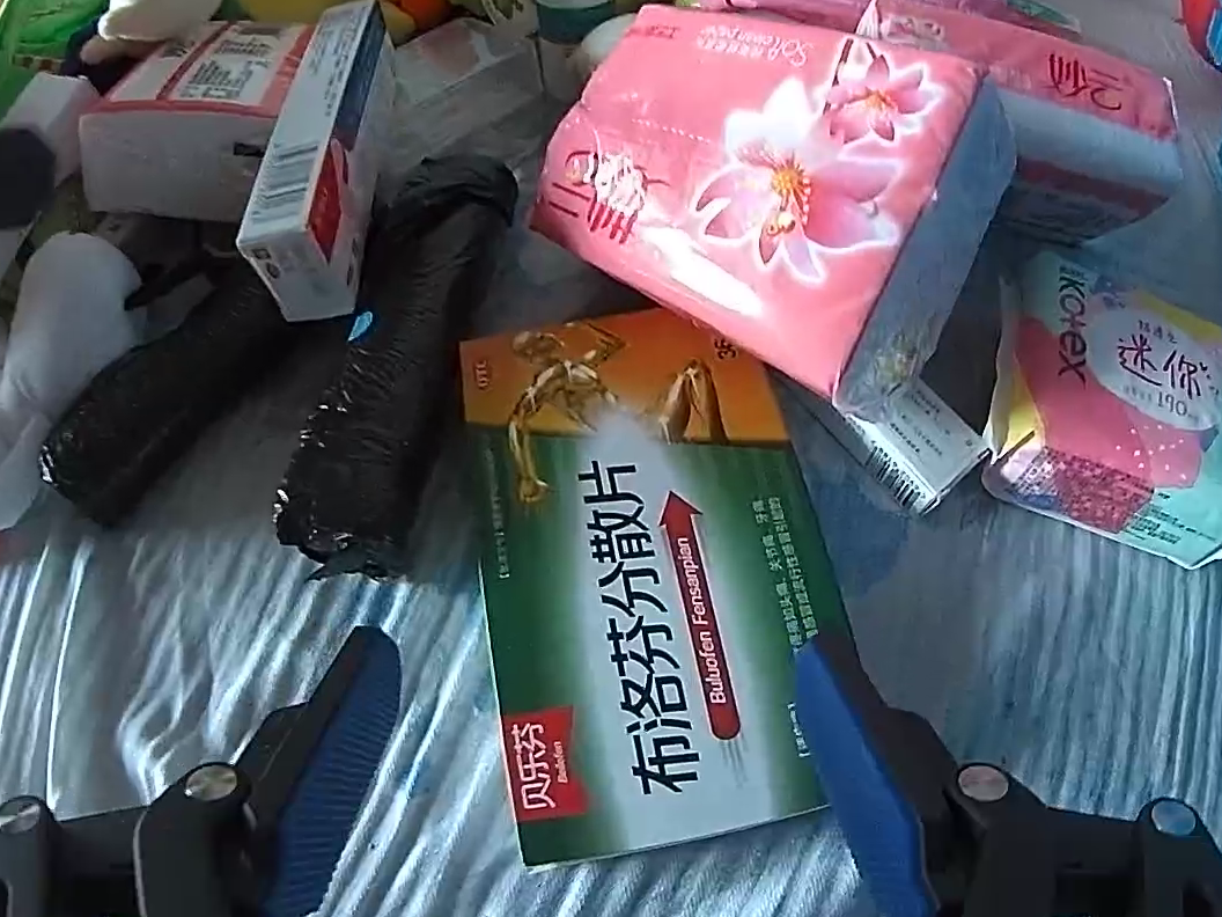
The span of the green ibuprofen box from edge to edge is 0.082m.
The estimated depth of the green ibuprofen box from the camera is 0.163m.
